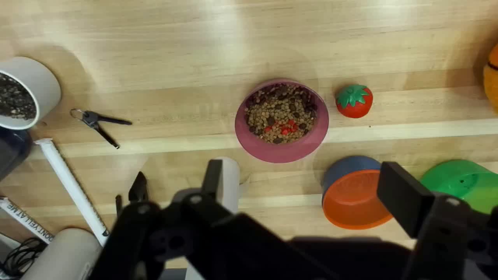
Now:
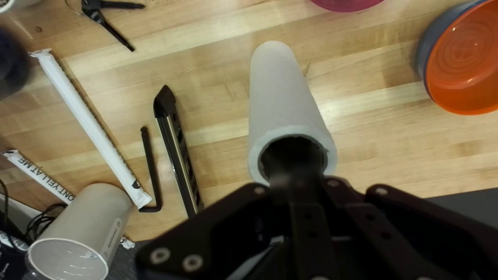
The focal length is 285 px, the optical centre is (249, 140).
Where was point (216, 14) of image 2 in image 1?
[185, 135]
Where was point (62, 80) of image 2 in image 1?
[56, 159]
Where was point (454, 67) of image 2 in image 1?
[347, 192]
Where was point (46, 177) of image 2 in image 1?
[28, 219]
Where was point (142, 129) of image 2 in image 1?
[117, 197]
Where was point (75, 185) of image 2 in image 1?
[53, 226]
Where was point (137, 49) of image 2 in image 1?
[121, 147]
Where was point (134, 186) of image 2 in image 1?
[103, 234]
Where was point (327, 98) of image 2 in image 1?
[261, 195]
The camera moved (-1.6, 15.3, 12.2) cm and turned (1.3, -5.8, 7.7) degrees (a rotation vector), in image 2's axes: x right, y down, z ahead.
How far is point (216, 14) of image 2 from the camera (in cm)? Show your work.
Same point in image 1: (185, 135)
Lens distortion: small
Without the rotation = (185, 135) rotated by (-1.3, 5.8, -7.7) degrees = (215, 148)
Shift in y = 148 - 14 = 134 px
Pixels from centre = 148 - 140 = 8 px
Depth = (focal length * move down - pixels from centre * move ahead) / shift = (285 * 15.3 - 8 * 12.2) / 134 = (4360.5 - 97.6) / 134 = 4262.9 / 134 = 31.8 cm
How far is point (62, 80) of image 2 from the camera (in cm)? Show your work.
Same point in image 1: (56, 159)
Lens distortion: small
Without the rotation = (56, 159) rotated by (-1.3, 5.8, -7.7) degrees = (99, 187)
Shift in y = 187 - 80 = 107 px
Pixels from centre = 187 - 140 = 47 px
Depth = (focal length * move down - pixels from centre * move ahead) / shift = (285 * 15.3 - 47 * 12.2) / 107 = (4360.5 - 573.4) / 107 = 3787.1 / 107 = 35.4 cm
